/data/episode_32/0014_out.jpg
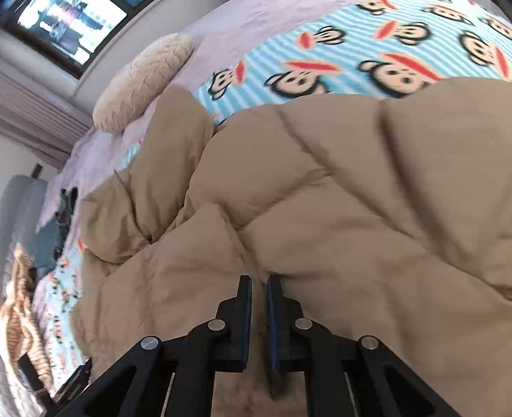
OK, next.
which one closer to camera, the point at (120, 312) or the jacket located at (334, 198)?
the jacket located at (334, 198)
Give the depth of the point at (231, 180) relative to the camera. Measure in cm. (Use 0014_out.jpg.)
approx. 14.2 cm
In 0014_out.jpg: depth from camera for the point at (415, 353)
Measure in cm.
approx. 6.0 cm
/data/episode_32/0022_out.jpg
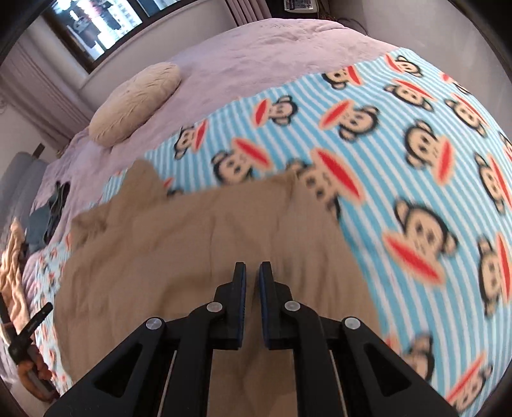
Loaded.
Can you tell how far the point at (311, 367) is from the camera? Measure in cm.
approx. 4.7 cm
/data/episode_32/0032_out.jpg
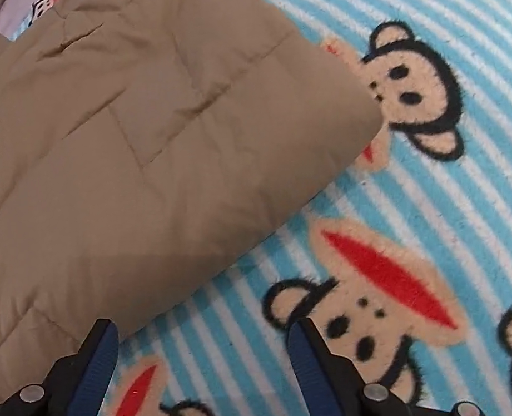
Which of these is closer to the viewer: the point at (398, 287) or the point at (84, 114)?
the point at (398, 287)
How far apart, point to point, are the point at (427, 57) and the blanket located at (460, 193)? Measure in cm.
approx. 6.9 cm
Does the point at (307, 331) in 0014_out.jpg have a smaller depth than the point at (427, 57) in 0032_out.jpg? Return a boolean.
true
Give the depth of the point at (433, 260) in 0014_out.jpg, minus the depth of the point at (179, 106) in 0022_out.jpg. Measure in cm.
-30.7 cm
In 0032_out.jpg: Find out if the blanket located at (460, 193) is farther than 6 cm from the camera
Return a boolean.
true
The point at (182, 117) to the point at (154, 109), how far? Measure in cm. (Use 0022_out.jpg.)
approx. 17.5 cm
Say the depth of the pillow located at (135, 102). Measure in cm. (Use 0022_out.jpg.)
approx. 38.2 cm
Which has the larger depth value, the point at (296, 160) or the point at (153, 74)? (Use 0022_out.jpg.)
the point at (153, 74)
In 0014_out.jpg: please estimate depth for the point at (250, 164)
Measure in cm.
approx. 13.9 cm
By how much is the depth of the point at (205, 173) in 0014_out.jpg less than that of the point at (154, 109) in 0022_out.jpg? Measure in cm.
27.8 cm
